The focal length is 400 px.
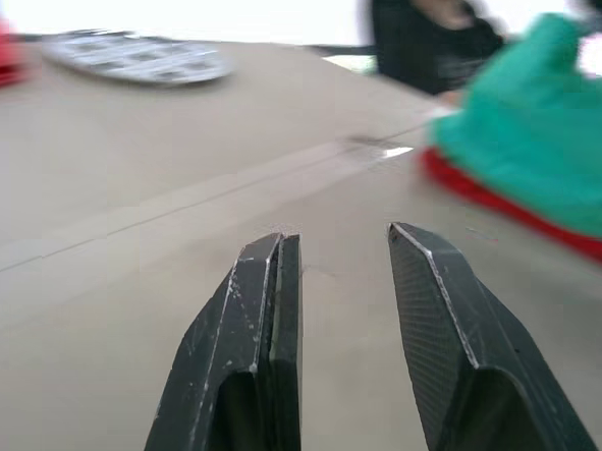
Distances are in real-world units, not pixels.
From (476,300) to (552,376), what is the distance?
0.015 metres

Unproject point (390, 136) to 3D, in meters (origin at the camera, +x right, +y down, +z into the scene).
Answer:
(0.104, -0.103, 0.465)

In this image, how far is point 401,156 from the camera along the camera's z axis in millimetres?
420

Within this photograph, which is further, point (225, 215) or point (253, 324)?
point (225, 215)

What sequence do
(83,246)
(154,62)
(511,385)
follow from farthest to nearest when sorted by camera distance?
(154,62), (83,246), (511,385)

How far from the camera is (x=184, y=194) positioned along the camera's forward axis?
28.8 cm

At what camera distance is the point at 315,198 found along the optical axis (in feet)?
1.035

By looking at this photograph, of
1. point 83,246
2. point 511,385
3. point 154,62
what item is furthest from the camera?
point 154,62

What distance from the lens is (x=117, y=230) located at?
24.3cm

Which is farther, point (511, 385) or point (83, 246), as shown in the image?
point (83, 246)

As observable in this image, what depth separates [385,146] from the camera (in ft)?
1.430

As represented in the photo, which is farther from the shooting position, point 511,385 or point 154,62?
point 154,62

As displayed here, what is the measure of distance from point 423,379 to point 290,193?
0.818 feet

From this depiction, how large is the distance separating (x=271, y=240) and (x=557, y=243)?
31.5cm

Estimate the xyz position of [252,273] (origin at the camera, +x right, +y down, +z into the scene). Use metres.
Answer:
(-0.009, 0.009, 0.072)

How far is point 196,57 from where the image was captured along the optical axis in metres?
0.577

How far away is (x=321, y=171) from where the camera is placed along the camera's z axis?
0.359 metres

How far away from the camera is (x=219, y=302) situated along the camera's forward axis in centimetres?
6.8

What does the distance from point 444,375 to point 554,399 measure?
1.5 centimetres

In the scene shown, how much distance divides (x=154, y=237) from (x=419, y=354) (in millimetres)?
201

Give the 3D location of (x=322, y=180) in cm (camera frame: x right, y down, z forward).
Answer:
(1.8, -3.8, 34.4)

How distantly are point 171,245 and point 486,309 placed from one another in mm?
205

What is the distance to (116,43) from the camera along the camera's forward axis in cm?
55.0
